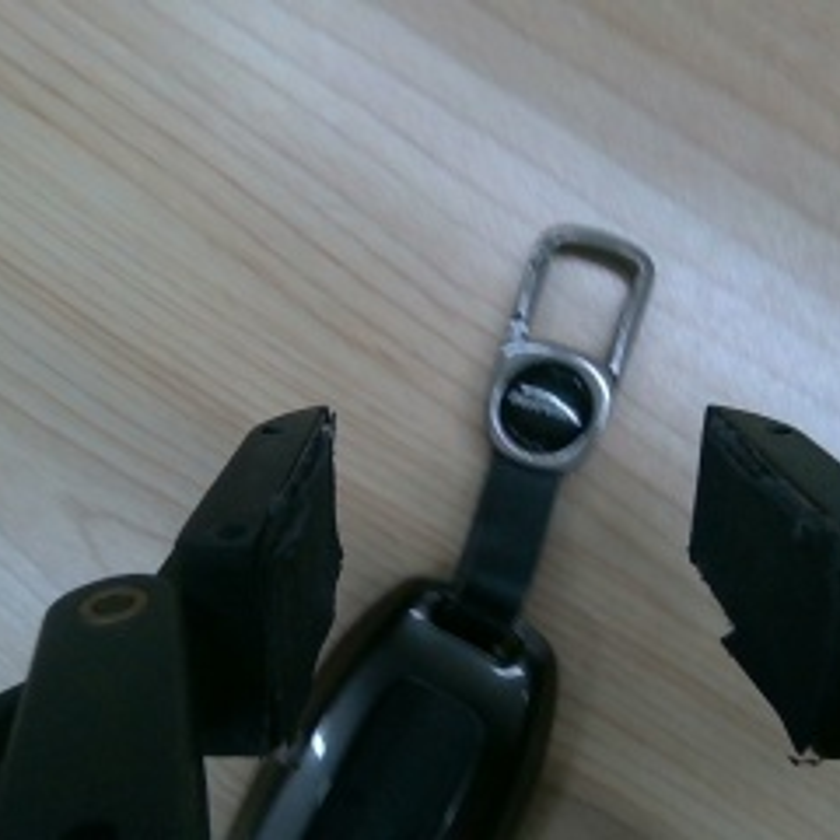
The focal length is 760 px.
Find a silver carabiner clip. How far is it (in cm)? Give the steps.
Location: (551, 386)
Opposite edges: (532, 464), (602, 232)
Size in pixels = √((602 - 532)² + (464 - 232)²) = 242 px
Actual size ≈ 4.3 cm
Depth = focal length × actual size / size in pixels = 760 × 4.3 / 242 = 13.5 cm
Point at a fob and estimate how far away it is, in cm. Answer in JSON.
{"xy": [411, 761], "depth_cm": 11.7}
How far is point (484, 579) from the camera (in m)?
0.124
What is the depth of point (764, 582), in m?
0.083
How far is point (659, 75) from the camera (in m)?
0.140
